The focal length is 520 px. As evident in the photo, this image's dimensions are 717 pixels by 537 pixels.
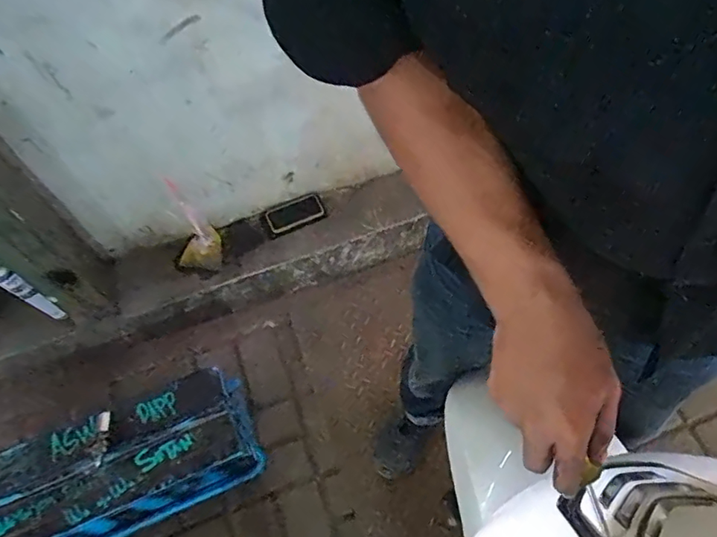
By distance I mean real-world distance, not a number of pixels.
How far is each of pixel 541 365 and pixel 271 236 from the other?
118.2 centimetres

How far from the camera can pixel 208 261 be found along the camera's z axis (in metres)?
1.422

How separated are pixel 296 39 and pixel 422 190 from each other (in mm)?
120

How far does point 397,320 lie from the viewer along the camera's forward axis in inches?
54.50

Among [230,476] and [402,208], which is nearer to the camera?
[230,476]

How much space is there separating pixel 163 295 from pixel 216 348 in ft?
0.689

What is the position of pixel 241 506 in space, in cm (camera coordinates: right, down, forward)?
(-26.0, 54.8, 119.3)

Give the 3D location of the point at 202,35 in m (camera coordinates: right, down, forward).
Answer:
(-0.291, -0.443, 1.082)

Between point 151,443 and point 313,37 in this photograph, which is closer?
point 313,37

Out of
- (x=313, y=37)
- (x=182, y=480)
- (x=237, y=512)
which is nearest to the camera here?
(x=313, y=37)

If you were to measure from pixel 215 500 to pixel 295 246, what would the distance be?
0.657 meters

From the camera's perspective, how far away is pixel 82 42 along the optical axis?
108.0 cm

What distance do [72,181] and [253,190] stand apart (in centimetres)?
38.7

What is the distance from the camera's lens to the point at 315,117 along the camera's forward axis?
1293 mm

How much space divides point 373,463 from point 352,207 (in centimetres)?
67.7

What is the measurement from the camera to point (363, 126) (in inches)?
50.17

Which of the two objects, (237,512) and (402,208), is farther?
(402,208)

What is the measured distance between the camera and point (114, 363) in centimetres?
138.0

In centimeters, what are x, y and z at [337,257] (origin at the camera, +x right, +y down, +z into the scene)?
(-4.8, -2.3, 145.6)

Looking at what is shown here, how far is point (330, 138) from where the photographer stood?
4.492 feet

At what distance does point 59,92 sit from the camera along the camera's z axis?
3.562 ft

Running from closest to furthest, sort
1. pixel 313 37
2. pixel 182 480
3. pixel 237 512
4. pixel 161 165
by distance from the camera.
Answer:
1. pixel 313 37
2. pixel 182 480
3. pixel 237 512
4. pixel 161 165

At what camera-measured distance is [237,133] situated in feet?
4.137
